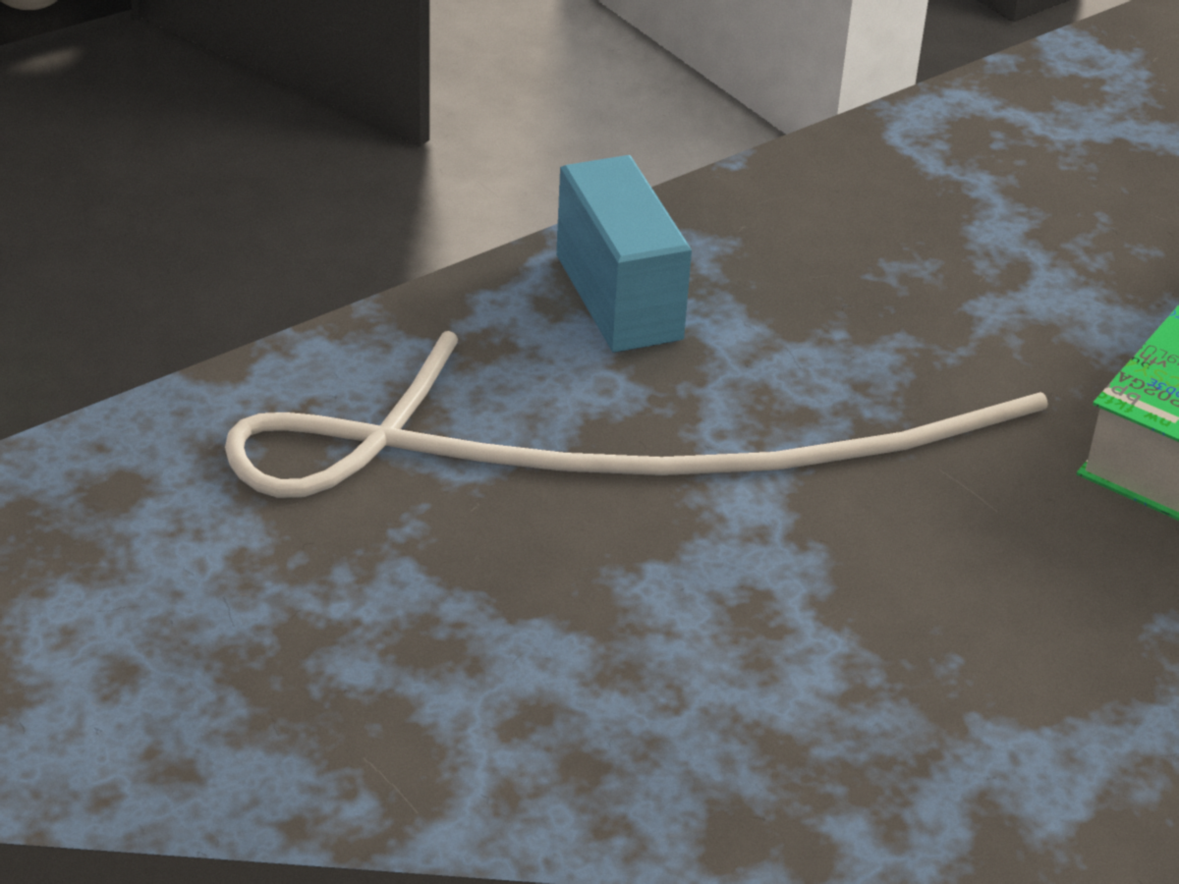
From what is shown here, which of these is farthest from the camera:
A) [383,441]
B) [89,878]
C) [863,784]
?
[383,441]

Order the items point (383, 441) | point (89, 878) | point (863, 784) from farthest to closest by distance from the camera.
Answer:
1. point (383, 441)
2. point (863, 784)
3. point (89, 878)

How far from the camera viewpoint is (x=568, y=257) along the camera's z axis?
2.232 ft

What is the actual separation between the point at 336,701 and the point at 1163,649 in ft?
0.662

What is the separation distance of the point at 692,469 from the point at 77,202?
1535 mm

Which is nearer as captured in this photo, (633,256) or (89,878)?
(89,878)

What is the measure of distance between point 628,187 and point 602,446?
0.081 metres

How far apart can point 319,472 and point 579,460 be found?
0.067 metres

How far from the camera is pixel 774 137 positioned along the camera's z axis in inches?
86.29

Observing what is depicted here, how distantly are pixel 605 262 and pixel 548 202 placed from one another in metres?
1.455

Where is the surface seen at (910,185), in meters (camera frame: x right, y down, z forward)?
(0.099, -0.079, 0.730)

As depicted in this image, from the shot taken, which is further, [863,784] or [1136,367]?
[1136,367]

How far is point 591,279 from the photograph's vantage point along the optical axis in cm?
66.3

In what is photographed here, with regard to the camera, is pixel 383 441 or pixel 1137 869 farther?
pixel 383 441

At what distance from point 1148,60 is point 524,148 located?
139.3cm

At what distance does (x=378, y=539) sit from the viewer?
59.6 cm

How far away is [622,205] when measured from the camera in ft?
2.152

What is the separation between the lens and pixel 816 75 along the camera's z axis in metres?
2.119

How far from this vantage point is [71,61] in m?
2.238

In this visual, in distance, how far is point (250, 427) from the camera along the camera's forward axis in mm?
622

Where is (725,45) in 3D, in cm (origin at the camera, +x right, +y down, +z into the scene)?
(12.8, -37.2, 221.5)

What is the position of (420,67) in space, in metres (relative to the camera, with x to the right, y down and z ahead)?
(-0.150, -0.332, 2.094)

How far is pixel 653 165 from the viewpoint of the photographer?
2.146 meters
